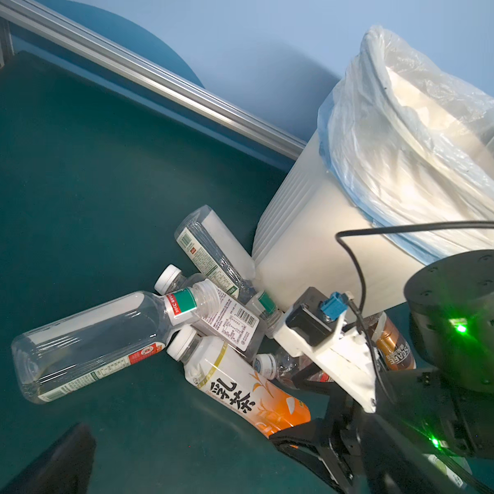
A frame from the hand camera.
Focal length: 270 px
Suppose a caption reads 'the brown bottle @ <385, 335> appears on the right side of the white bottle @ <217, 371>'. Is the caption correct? yes
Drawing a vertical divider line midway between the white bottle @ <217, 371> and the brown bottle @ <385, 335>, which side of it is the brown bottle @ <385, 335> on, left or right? right
